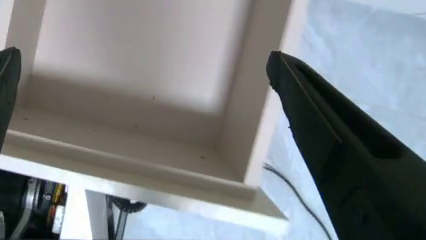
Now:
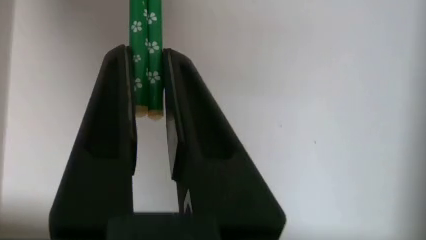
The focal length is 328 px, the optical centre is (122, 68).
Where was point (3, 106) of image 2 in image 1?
[42, 21]
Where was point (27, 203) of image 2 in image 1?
[47, 71]
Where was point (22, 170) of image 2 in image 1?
[47, 54]
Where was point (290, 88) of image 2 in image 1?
[178, 31]
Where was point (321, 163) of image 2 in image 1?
[187, 67]
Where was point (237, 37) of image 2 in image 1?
[157, 4]
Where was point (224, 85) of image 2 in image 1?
[148, 25]
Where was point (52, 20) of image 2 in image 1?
out of view
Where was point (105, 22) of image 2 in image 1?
out of view
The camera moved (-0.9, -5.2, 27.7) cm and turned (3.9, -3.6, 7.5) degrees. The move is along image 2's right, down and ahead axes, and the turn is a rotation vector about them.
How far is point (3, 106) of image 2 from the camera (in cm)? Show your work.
Same point in image 1: (42, 21)
Lens distortion: small
With the camera's turn undone = (42, 21) rotated by (-3.9, 3.6, -7.5) degrees = (60, 53)
Disparity in x = 60 − 3 = 57 px
Pixels from centre = 60 − 122 = -62 px
Depth = (focal length × move right − pixels from centre × move ahead) / disparity = (328 × (-0.9) − (-62) × 27.7) / 57 = (-295.2 − (-1717.4)) / 57 = 1422.2 / 57 = 25.0 cm
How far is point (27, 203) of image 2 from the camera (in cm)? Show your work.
Same point in image 1: (47, 71)
Lens distortion: small
With the camera's turn undone = (47, 71) rotated by (-3.9, 3.6, -7.5) degrees = (71, 102)
Disparity in y = 102 − 203 = -101 px
Pixels from centre = 102 − 68 = 34 px
Depth = (focal length × move down − pixels from centre × move ahead) / disparity = (328 × (-5.2) − 34 × 27.7) / (-101) = (-1705.6 − 941.8) / (-101) = -2647.4 / (-101) = 26.2 cm
